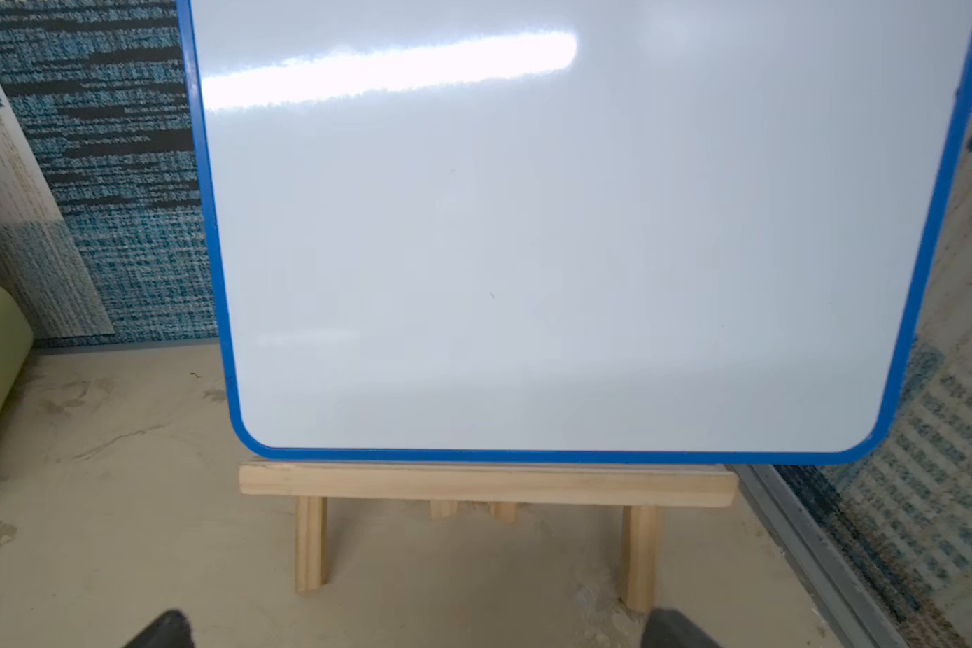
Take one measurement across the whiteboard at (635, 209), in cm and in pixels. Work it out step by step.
Physical size ≈ 29.9 cm
Edge pixels: (203, 209), (944, 209)
Size in pixels = 944 - 203 = 741 px
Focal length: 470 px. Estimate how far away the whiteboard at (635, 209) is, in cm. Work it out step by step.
Distance from the camera = focal length · physical size / size in pixels = 470 · 29.9 / 741 = 19.0 cm
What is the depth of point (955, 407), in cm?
24.5
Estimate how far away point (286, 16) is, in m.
0.182
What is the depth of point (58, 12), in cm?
33.8
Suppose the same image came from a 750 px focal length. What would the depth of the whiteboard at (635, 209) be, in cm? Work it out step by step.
Distance from the camera = focal length · physical size / size in pixels = 750 · 29.9 / 741 = 30.3 cm
